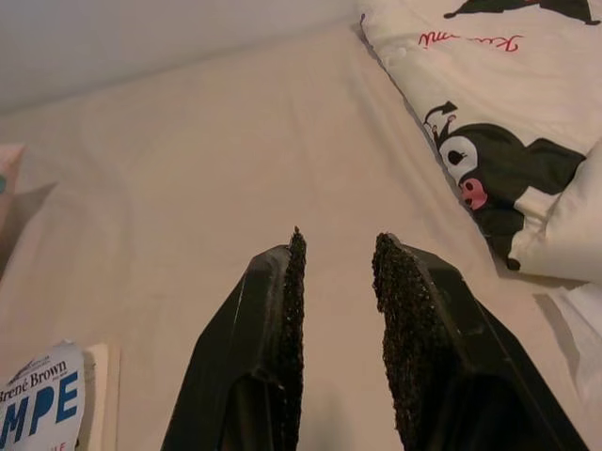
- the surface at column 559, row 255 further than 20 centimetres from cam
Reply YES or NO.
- YES
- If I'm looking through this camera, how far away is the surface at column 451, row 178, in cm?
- Its depth is about 47.0 centimetres.
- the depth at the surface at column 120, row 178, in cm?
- I'd say 60.1 centimetres.
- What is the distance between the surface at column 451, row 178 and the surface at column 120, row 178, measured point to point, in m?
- About 0.491 metres.
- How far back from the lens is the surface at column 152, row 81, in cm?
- It's roughly 83.2 centimetres from the lens.
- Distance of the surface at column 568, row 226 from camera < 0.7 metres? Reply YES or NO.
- YES
